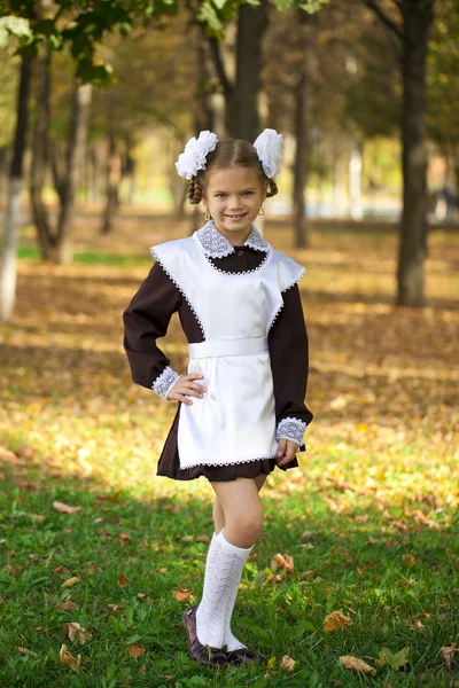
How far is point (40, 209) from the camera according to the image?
24047 mm

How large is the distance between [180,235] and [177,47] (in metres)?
9.89

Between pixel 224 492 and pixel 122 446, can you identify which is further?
pixel 122 446

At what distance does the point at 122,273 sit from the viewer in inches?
935

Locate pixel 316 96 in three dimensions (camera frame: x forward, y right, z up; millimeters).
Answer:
(38562, 3165, 9033)

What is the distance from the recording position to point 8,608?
4.50m

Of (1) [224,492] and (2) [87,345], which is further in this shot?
(2) [87,345]

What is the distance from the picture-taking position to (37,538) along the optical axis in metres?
5.56

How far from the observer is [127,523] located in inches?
237

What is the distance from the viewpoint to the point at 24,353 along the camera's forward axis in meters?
12.6

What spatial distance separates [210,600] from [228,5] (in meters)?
4.03

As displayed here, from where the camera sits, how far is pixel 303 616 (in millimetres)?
4508

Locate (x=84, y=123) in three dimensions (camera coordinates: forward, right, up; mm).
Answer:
(24844, -3416, 5198)

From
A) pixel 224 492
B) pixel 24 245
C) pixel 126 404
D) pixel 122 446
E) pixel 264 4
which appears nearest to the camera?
pixel 224 492

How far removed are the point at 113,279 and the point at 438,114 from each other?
14142mm

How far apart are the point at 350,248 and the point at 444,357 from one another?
21.6 meters

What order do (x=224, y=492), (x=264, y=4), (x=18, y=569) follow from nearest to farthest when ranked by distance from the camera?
(x=224, y=492) < (x=18, y=569) < (x=264, y=4)

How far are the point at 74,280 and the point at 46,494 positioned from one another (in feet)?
51.2

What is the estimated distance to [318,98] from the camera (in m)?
38.9

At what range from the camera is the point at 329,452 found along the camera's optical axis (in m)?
7.96

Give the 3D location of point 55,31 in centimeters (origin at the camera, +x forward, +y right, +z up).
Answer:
(645, -106, 191)

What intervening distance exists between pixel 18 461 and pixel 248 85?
24.2 ft

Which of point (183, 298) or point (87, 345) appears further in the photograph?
point (87, 345)
